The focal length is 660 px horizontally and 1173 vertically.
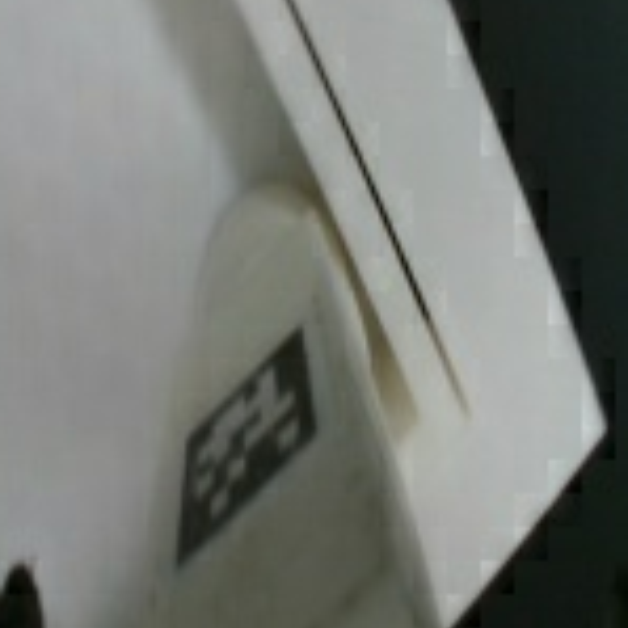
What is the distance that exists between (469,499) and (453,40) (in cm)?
5.2

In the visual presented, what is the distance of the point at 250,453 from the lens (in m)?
0.09

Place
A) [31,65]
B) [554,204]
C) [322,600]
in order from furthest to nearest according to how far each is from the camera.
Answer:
[554,204] → [31,65] → [322,600]

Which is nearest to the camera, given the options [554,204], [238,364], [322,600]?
[322,600]

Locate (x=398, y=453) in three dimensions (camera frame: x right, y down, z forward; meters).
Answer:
(0.016, 0.015, 0.132)

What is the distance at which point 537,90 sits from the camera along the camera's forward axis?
0.15 meters

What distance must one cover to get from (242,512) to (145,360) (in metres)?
0.08

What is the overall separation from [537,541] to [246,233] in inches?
3.54

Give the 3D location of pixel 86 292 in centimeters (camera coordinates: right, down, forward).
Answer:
(-5.0, -0.3, 14.5)

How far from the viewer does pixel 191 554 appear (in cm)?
8.1

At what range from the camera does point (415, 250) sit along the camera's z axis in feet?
0.41

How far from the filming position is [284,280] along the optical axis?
0.12 meters

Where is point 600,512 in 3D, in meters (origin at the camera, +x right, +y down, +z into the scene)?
(0.073, 0.028, 0.174)

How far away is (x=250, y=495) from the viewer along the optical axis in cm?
8.1

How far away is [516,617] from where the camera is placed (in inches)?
6.98

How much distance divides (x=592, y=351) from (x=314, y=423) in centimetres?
10.6

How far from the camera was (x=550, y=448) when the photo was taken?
0.14m

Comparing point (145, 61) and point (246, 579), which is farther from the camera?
point (145, 61)

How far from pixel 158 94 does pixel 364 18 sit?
48mm

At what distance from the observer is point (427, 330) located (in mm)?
128

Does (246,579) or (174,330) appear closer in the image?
(246,579)

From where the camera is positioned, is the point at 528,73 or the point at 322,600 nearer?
the point at 322,600
